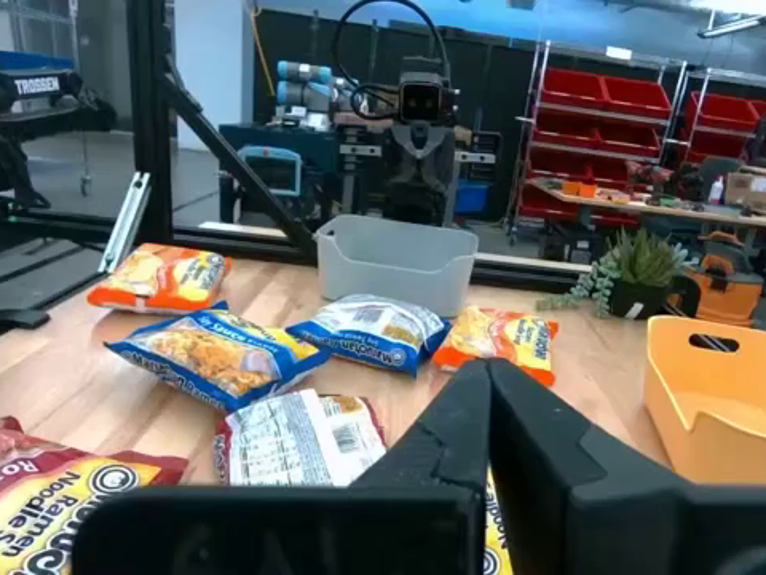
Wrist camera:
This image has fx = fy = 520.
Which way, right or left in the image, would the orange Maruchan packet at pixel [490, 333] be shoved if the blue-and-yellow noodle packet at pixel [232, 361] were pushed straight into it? Right
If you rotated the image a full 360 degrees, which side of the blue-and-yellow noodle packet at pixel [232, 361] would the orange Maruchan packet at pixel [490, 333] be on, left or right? Right
